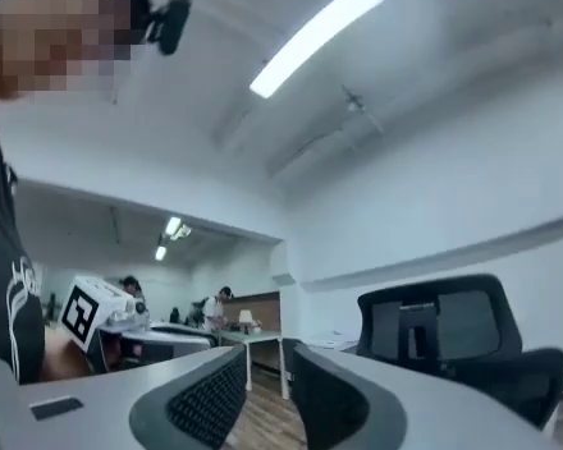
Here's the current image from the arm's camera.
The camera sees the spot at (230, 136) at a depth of 2.34 metres.
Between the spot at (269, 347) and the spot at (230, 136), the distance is 3.21 metres.
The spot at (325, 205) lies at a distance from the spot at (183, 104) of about 2.23 metres.
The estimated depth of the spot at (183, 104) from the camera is 2.06 metres.
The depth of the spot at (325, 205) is 2.56 metres.
